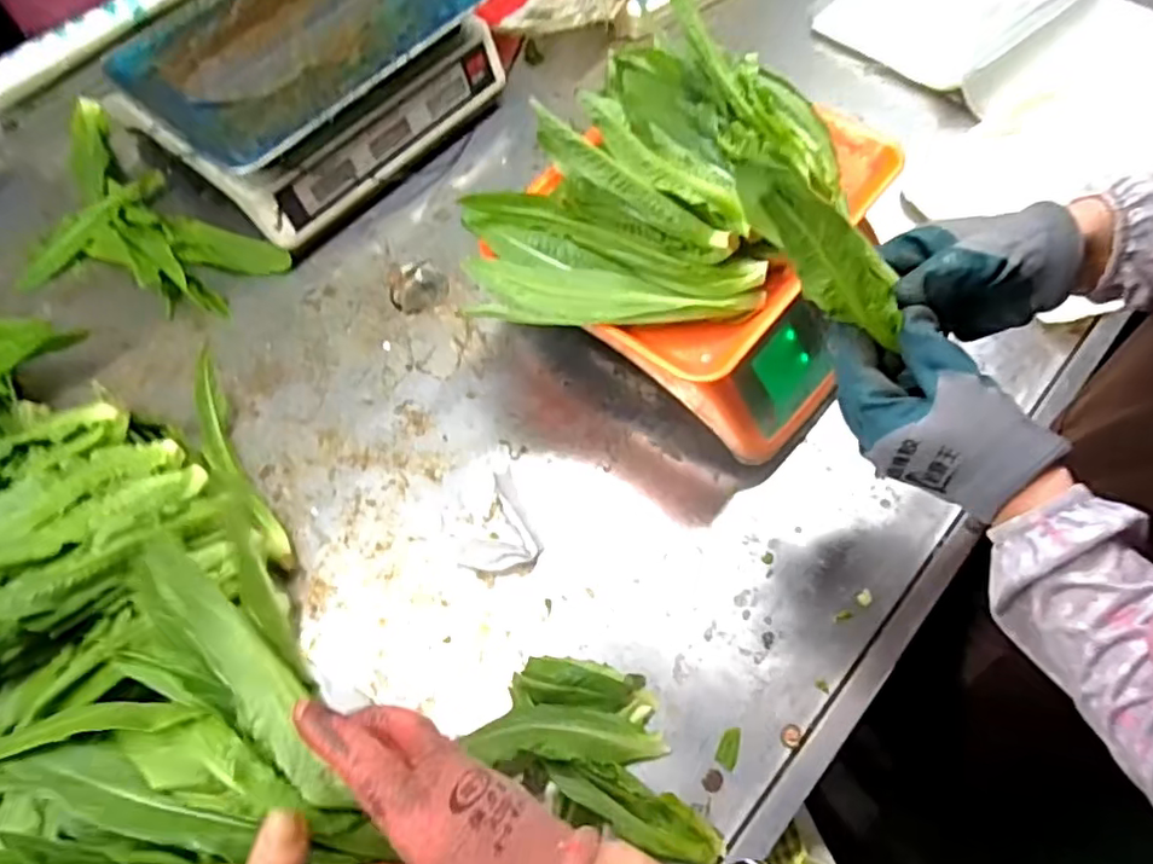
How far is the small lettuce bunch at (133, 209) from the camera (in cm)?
71.7
